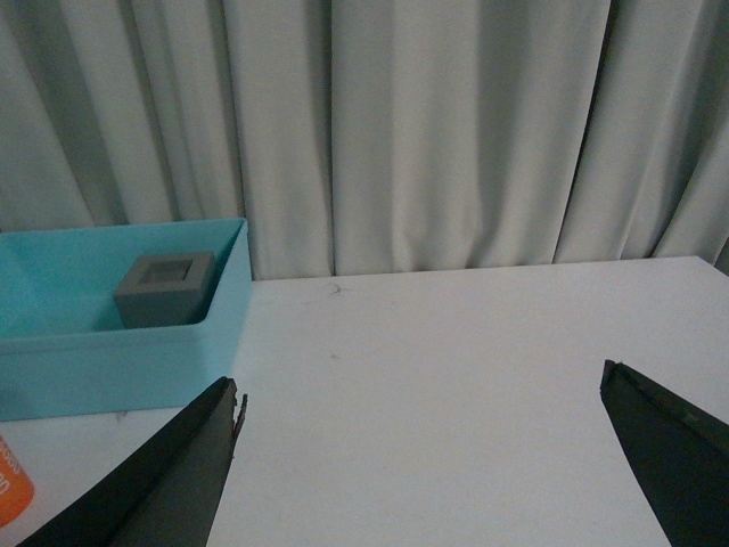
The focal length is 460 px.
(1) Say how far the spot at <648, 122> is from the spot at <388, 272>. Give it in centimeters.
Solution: 37.8 cm.
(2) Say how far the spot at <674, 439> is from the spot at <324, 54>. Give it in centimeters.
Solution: 52.4 cm.
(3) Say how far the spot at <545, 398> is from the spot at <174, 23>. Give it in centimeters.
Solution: 53.1 cm.
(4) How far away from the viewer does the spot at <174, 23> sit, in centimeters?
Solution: 45.6 cm.
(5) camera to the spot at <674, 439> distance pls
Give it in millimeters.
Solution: 79 mm.
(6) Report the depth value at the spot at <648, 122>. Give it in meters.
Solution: 0.546 m.
